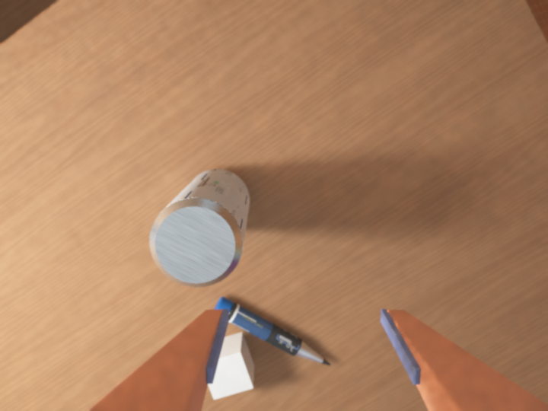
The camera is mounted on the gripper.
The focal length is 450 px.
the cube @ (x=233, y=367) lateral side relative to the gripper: left
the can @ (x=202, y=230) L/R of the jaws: left
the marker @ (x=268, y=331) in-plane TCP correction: 17 millimetres to the left, 116 millimetres down
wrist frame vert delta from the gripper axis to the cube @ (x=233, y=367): 139 millimetres down
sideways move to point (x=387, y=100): 81 millimetres to the right
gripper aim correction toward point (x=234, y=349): 45 millimetres to the left, 126 millimetres down
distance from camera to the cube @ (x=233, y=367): 379 millimetres
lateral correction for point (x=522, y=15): right
